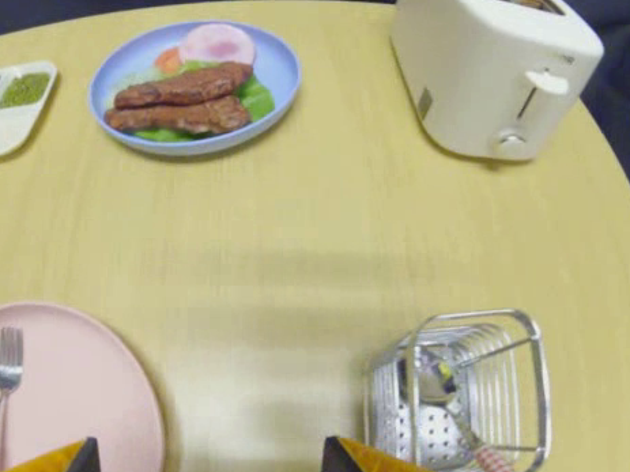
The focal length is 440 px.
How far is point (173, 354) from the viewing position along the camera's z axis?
0.951 ft

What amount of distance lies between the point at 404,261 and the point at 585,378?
0.667 ft

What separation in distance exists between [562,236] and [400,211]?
167 mm

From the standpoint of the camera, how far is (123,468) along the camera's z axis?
0.234m

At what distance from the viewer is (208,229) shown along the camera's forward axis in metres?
0.341

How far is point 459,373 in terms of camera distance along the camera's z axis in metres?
0.287

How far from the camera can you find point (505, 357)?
12.06 inches

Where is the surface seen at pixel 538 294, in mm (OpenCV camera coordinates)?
(193, 52, 336)

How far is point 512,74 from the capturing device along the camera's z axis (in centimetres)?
28.2

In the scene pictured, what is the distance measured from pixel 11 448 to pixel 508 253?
0.435 metres

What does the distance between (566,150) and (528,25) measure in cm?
22.4

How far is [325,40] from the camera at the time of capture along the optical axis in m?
0.479

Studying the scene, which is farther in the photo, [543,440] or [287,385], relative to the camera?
[287,385]

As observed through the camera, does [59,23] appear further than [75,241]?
Yes

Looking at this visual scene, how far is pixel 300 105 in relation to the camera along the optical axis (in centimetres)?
41.7

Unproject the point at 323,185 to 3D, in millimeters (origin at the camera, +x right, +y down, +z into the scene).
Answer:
(8, -49, 371)

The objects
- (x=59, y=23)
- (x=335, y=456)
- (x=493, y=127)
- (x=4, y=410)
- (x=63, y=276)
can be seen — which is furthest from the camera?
(x=59, y=23)

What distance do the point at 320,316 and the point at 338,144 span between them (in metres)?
0.181

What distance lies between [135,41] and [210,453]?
466 millimetres

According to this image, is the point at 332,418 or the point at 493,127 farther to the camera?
the point at 493,127

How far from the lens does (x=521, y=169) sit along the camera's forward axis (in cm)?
40.2

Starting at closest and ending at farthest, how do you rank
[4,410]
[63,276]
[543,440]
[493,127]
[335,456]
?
1. [335,456]
2. [543,440]
3. [4,410]
4. [63,276]
5. [493,127]

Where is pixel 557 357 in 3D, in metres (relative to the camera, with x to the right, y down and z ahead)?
(0.207, 0.106, 0.309)
